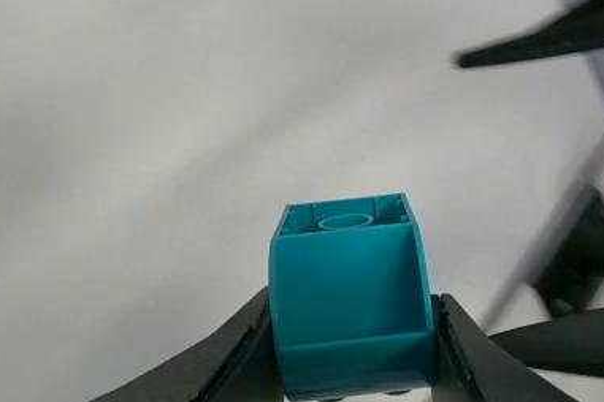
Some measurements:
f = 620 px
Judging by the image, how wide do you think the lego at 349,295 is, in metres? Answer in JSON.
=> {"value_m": 0.033}
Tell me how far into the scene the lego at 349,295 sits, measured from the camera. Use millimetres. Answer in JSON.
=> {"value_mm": 130}
